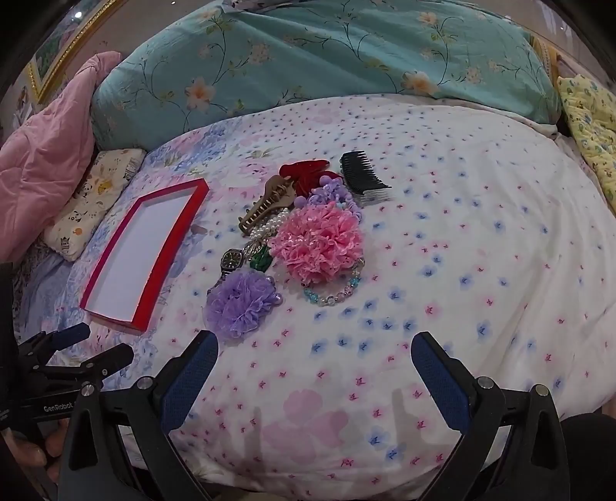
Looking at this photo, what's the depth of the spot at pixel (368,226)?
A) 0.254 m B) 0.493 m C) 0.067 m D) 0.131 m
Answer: A
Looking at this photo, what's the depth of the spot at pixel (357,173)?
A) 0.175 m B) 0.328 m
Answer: B
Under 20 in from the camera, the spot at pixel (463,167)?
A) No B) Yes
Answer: B
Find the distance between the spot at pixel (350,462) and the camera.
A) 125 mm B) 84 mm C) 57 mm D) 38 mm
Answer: A
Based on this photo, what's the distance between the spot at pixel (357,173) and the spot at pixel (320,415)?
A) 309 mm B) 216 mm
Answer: A
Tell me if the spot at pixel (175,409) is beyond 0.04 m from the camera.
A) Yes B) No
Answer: A
